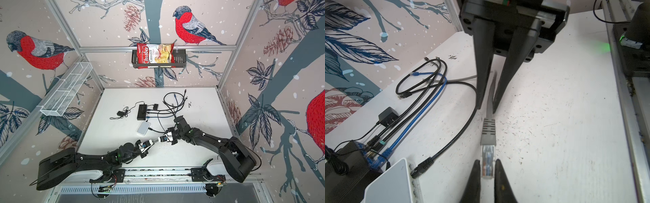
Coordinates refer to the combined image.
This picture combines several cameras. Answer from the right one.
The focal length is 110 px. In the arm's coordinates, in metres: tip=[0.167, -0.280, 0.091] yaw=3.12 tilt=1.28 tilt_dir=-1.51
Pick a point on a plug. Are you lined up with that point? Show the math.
Plug: pixel (487, 162)
Spot straight below the gripper: (485, 165)
Gap right in the image ≈ 0.005 m
Gap up in the image ≈ -0.001 m
Image right, in the arm's axes = (cos(yaw), sin(yaw)) = (cos(3.12), sin(3.12)) = (-1.000, 0.022)
Image up, in the arm's axes = (-sin(yaw), cos(yaw)) = (-0.022, -1.000)
Move = gap right × image right + gap up × image up = 0.005 × (-1.000, 0.022) + (-0.001) × (-0.022, -1.000) = (-0.005, 0.001) m
New position = tip + move = (0.167, -0.280) + (-0.005, 0.001) = (0.162, -0.279) m
Distance to move = √((-0.005)² + 0.001²) = 0.005 m
Lined up (within 0.02 m)? 0.005 < 0.02, so yes
